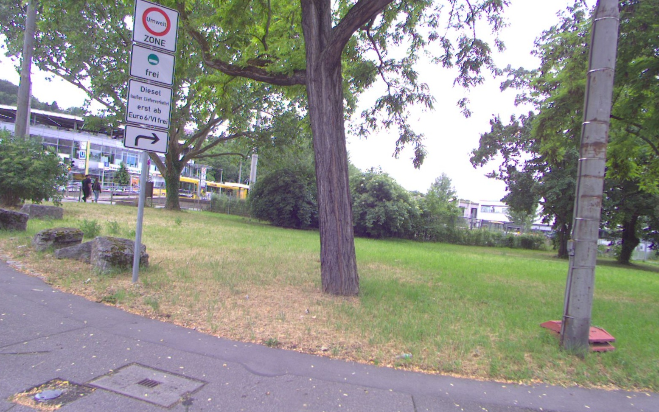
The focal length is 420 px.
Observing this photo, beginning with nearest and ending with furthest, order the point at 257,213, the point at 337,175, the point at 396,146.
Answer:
1. the point at 337,175
2. the point at 396,146
3. the point at 257,213

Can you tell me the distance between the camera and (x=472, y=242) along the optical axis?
30.7 meters

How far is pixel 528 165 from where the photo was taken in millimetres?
24985

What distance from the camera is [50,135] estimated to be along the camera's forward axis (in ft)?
250

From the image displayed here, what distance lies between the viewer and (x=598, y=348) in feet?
15.7

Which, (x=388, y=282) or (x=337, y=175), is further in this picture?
(x=388, y=282)

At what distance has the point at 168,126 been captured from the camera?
6296 mm

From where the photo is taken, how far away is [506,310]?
22.3ft

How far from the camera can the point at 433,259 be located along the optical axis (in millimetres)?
14078

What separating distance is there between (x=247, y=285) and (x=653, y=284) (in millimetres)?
13339

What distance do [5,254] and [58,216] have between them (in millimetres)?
6282

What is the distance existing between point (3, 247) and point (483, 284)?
993 centimetres

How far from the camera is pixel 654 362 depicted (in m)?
4.70

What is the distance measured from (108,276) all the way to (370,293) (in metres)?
4.06

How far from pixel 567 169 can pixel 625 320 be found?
76.9ft

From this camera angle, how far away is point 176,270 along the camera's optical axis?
23.7 ft

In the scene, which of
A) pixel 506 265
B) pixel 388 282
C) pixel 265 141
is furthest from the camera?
pixel 265 141

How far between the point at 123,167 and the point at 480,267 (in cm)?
6921

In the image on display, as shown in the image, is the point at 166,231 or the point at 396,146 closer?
the point at 396,146

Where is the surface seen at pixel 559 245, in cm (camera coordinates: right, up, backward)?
(1782, -293, -3224)

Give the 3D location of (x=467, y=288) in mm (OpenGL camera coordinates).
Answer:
(2898, -1673, -8696)

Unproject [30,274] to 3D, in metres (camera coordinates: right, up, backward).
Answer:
(-4.60, -1.02, -6.44)
